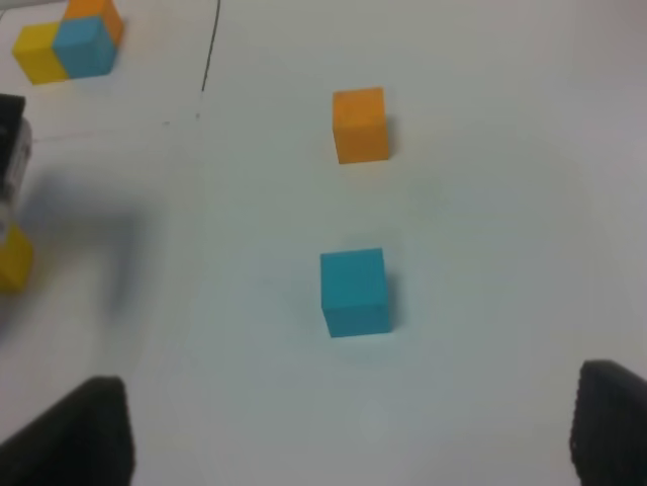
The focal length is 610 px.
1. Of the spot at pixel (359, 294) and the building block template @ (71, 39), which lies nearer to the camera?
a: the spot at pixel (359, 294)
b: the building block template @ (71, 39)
a
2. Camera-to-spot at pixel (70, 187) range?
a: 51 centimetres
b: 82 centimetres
a
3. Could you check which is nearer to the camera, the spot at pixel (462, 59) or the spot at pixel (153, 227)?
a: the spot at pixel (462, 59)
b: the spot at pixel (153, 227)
b
